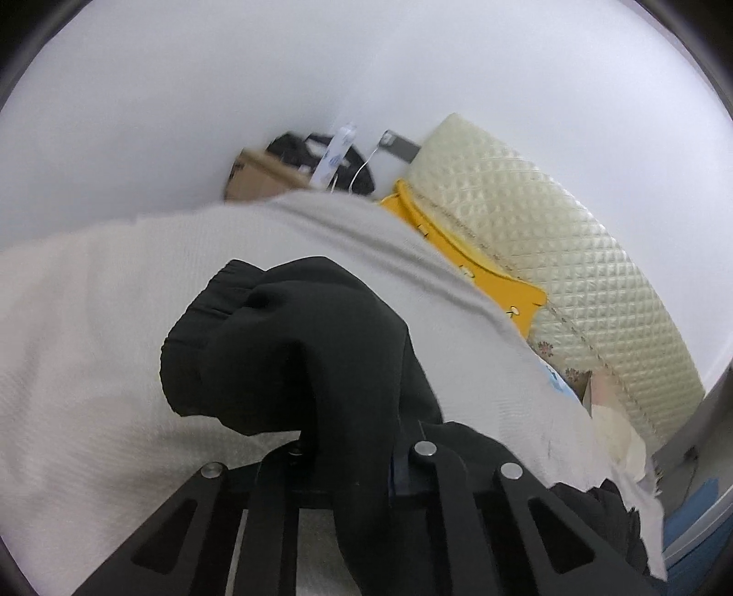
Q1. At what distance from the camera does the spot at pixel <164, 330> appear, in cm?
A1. 20.1 cm

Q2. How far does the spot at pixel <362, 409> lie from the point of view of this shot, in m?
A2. 0.076 m

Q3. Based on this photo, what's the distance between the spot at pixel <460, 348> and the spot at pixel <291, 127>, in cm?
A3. 100.4 cm

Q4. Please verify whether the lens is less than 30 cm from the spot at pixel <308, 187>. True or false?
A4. false

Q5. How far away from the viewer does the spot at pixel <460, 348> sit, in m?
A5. 0.466 m

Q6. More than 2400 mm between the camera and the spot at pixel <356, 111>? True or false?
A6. false

